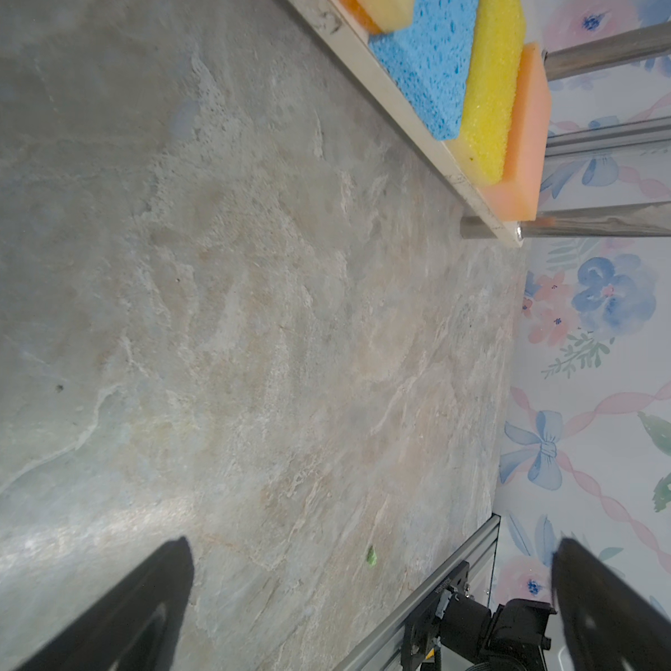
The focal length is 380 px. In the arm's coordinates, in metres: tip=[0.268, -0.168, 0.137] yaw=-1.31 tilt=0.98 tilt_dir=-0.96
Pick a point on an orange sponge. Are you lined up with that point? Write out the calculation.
Orange sponge: pixel (511, 198)
Where the gripper would land if it went straight down: (130, 437)
Gap right in the picture ≈ 0.251 m
Gap up in the picture ≈ 0.120 m
Picture right, in the arm's axes = (cos(yaw), sin(yaw)) = (cos(-1.31), sin(-1.31)) = (0.258, -0.966)
Picture up, in the arm's axes = (-sin(yaw), cos(yaw)) = (0.966, 0.258)
Move = gap right × picture right + gap up × picture up = 0.251 × (0.258, -0.966) + 0.120 × (0.966, 0.258) = (0.181, -0.212) m
Goal = tip + move = (0.268, -0.168) + (0.181, -0.212) = (0.449, -0.380) m
Distance to move = √(0.181² + (-0.212)²) = 0.279 m
Lined up (within 0.02 m)? 0.279 ≥ 0.02, so no
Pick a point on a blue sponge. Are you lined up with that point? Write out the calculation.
Blue sponge: pixel (422, 54)
Where the gripper would land if it went straight down: (130, 437)
Gap right in the picture ≈ 0.108 m
Gap up in the picture ≈ 0.163 m
Picture right, in the arm's axes = (cos(yaw), sin(yaw)) = (cos(-1.31), sin(-1.31)) = (0.258, -0.966)
Picture up, in the arm's axes = (-sin(yaw), cos(yaw)) = (0.966, 0.258)
Move = gap right × picture right + gap up × picture up = 0.108 × (0.258, -0.966) + 0.163 × (0.966, 0.258) = (0.185, -0.062) m
Goal = tip + move = (0.268, -0.168) + (0.185, -0.062) = (0.453, -0.230) m
Distance to move = √(0.185² + (-0.062)²) = 0.195 m
Lined up (within 0.02 m)? 0.195 ≥ 0.02, so no
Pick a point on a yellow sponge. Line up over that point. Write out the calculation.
Yellow sponge: pixel (478, 147)
Where the gripper would land if it went straight down: (130, 437)
Gap right in the picture ≈ 0.181 m
Gap up in the picture ≈ 0.141 m
Picture right, in the arm's axes = (cos(yaw), sin(yaw)) = (cos(-1.31), sin(-1.31)) = (0.258, -0.966)
Picture up, in the arm's axes = (-sin(yaw), cos(yaw)) = (0.966, 0.258)
Move = gap right × picture right + gap up × picture up = 0.181 × (0.258, -0.966) + 0.141 × (0.966, 0.258) = (0.183, -0.138) m
Goal = tip + move = (0.268, -0.168) + (0.183, -0.138) = (0.451, -0.306) m
Distance to move = √(0.183² + (-0.138)²) = 0.229 m
Lined up before the move (within 0.02 m)? 0.229 ≥ 0.02, so no
